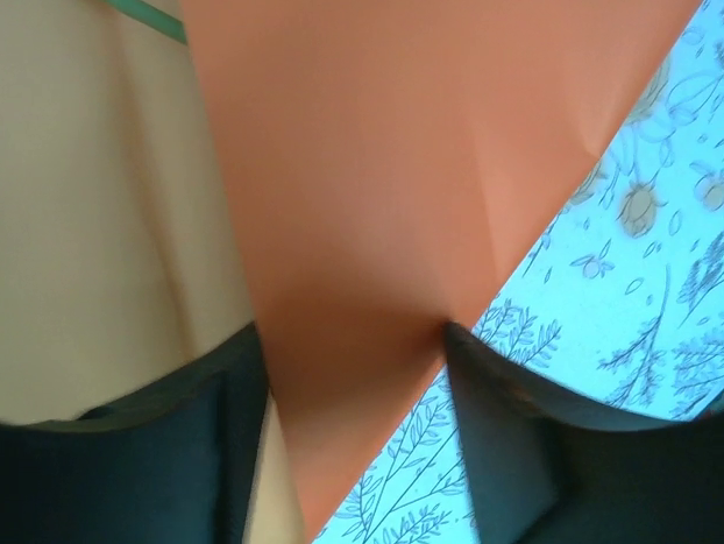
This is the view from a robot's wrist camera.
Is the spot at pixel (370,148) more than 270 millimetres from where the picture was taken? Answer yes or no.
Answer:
no
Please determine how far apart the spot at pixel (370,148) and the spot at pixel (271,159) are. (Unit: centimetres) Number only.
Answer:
3.0
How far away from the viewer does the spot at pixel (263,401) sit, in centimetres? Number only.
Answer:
13.0
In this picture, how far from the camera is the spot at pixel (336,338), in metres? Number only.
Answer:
0.150
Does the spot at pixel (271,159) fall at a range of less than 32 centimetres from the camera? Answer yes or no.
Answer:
yes
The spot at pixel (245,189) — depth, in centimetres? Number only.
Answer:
13.5
